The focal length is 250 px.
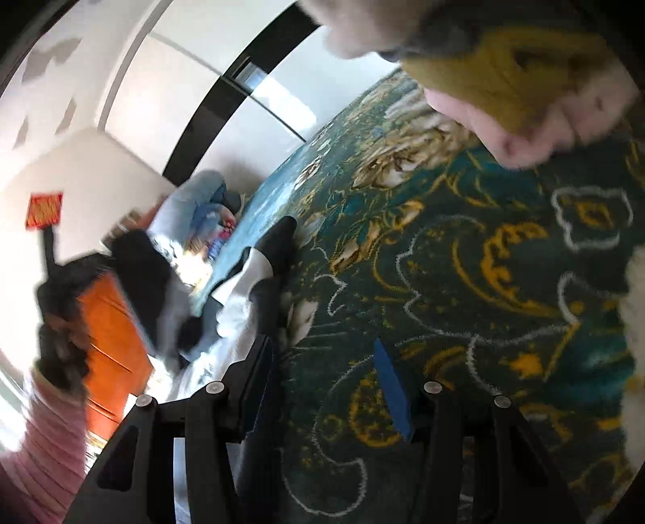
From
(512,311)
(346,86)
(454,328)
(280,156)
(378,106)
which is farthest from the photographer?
(280,156)

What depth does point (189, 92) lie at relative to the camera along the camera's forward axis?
4.166 ft

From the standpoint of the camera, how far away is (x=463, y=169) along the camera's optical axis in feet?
0.536

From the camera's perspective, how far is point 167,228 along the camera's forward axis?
1.012 metres

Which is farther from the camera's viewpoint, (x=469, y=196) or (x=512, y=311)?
(x=469, y=196)

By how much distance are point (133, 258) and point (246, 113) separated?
163.8 cm

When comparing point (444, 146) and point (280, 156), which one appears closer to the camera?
point (444, 146)

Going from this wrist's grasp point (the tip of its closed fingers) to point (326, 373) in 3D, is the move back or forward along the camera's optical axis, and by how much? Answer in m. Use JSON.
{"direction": "forward", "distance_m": 0.032}

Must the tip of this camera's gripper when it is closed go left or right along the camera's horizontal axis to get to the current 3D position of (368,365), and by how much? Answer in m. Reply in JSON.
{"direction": "right", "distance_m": 0.027}

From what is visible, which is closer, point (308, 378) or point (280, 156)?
point (308, 378)

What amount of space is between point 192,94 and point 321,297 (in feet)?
6.573

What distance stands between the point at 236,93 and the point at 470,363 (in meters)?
1.950

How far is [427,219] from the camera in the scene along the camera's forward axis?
16.7 centimetres

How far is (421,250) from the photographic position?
15.5 centimetres

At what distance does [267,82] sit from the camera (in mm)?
1281

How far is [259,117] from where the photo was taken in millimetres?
1471

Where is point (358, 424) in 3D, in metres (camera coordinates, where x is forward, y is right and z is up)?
(0.118, 0.020, -0.081)

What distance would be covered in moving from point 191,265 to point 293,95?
1293 mm

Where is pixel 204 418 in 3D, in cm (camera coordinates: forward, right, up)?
(5.9, -3.5, -4.2)

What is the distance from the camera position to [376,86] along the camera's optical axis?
869mm

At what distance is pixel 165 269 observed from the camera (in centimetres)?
31.1

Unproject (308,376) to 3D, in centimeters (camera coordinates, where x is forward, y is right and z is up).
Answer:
(17.4, -1.0, -7.4)

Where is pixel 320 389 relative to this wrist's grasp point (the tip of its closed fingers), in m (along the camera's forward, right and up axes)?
(0.028, -0.002, -0.040)

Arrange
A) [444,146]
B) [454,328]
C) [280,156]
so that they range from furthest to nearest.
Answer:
[280,156] → [444,146] → [454,328]

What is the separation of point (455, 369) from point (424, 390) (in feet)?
0.113

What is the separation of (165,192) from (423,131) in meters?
2.192

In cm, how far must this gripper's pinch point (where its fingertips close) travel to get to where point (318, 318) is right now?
7.9
